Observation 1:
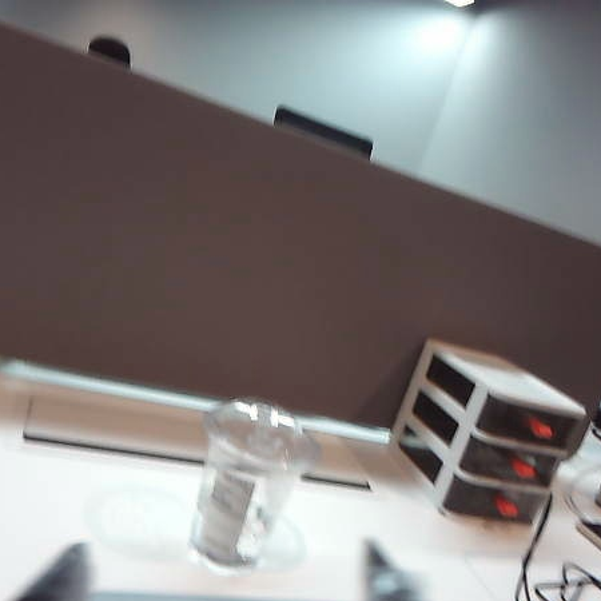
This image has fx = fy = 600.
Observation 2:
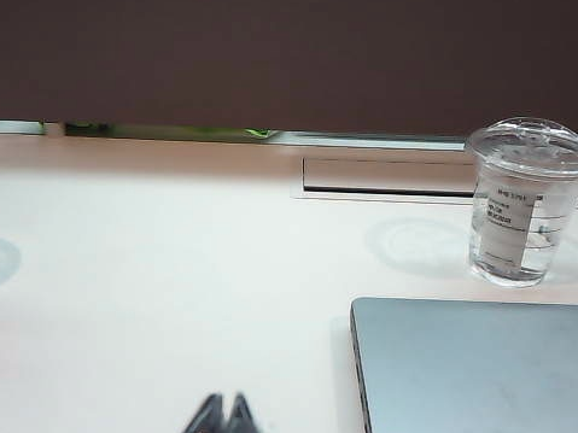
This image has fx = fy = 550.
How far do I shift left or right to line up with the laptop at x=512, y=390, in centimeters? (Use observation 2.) 13.5cm to the right
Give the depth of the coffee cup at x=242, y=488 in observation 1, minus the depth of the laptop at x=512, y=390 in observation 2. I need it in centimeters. 14.1cm
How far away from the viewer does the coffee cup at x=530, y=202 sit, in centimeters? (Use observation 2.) approx. 38.7cm
